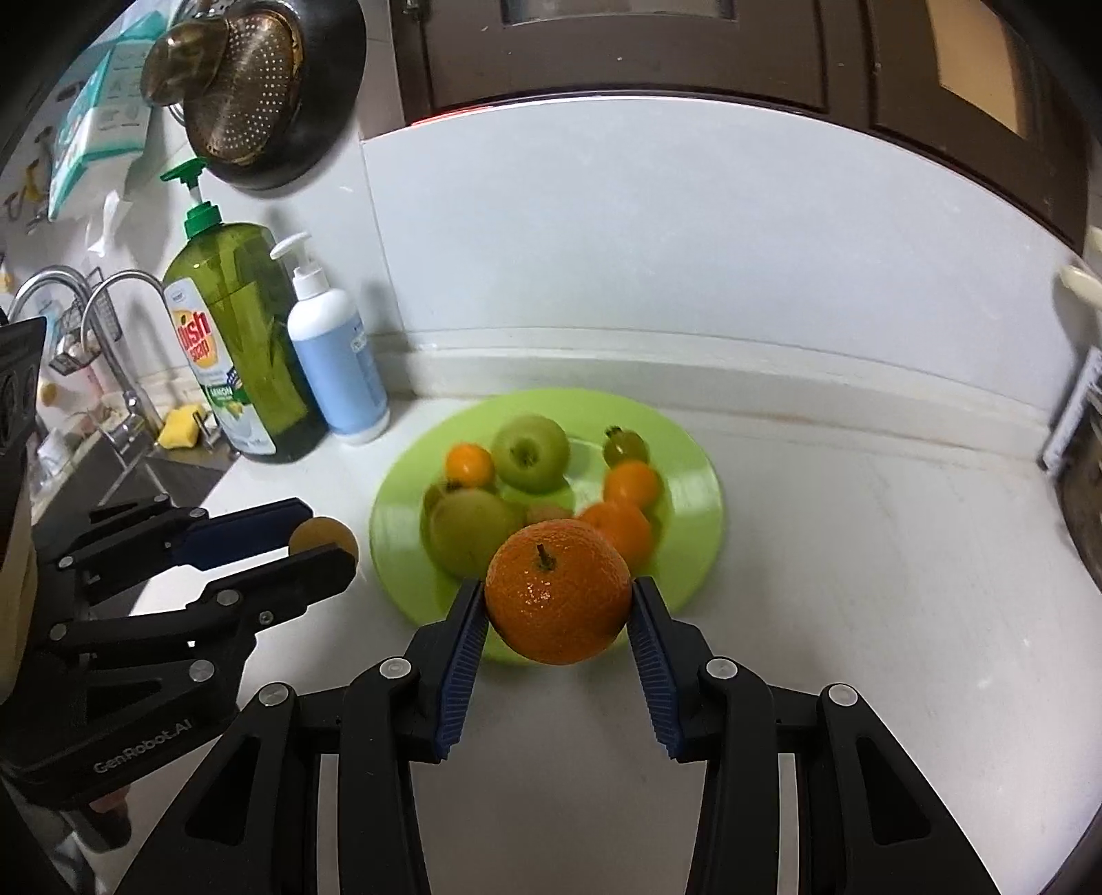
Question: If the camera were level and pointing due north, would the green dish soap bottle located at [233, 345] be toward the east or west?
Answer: west

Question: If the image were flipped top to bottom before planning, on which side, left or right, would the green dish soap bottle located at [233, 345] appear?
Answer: left

